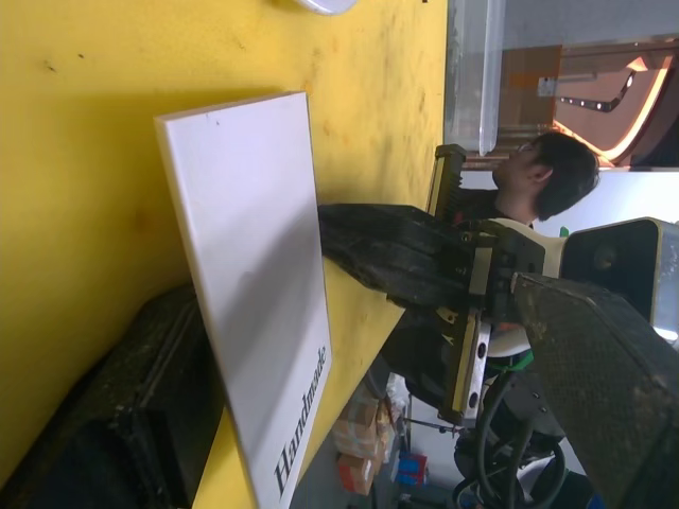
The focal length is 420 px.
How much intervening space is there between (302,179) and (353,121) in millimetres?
70

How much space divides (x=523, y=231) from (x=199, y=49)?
154 millimetres

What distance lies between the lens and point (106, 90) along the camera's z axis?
2.44 inches

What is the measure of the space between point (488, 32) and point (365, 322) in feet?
1.05

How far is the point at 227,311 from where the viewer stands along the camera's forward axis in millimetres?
64

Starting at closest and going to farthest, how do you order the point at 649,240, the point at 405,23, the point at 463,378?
the point at 649,240, the point at 463,378, the point at 405,23

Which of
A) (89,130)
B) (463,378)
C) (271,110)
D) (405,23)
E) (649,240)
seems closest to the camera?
(89,130)

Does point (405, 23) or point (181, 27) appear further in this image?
point (405, 23)

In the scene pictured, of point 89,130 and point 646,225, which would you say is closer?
point 89,130

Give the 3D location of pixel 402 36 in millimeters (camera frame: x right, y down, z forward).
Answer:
(32, -114, 215)

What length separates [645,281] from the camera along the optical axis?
0.443 feet

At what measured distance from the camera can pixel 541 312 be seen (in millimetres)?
86

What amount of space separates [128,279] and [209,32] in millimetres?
49

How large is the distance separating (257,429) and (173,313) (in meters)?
0.03

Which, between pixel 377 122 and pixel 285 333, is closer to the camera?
pixel 285 333

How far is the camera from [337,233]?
0.421 feet

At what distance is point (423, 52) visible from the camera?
266mm

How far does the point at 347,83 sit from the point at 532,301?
100 mm

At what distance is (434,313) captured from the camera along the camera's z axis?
0.577 ft

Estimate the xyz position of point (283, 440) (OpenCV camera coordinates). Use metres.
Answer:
(-0.012, 0.040, 0.090)

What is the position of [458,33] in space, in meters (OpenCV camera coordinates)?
(0.113, -0.212, 0.395)

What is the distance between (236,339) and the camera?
67 millimetres

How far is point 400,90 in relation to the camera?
0.22 meters
